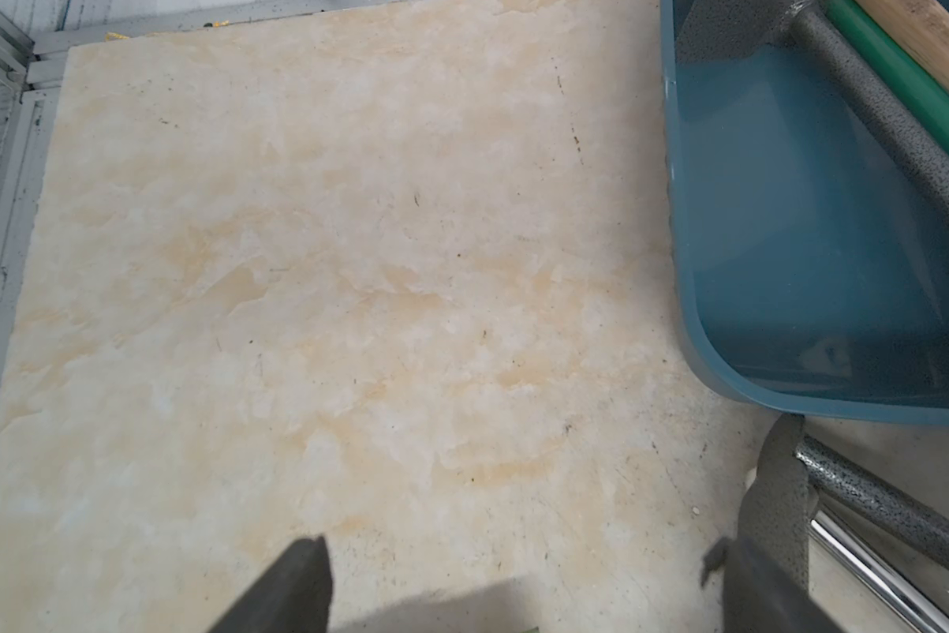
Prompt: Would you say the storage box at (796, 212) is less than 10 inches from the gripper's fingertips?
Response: no

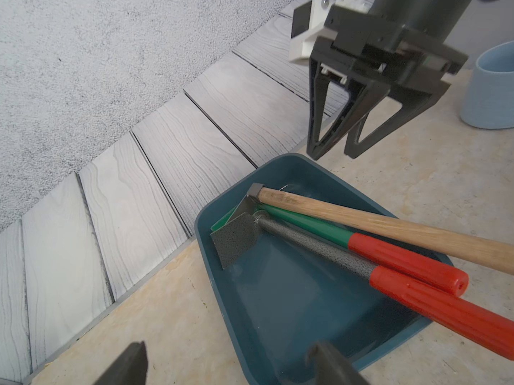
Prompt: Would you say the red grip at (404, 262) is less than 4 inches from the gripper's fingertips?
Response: no

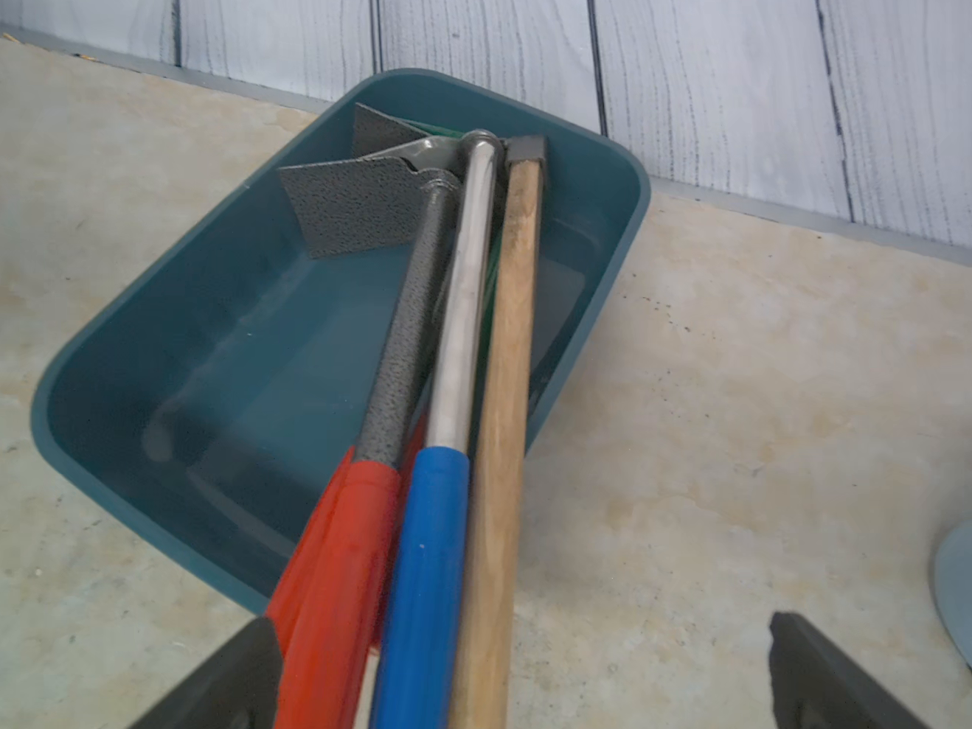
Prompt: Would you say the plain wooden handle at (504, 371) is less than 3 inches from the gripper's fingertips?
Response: no

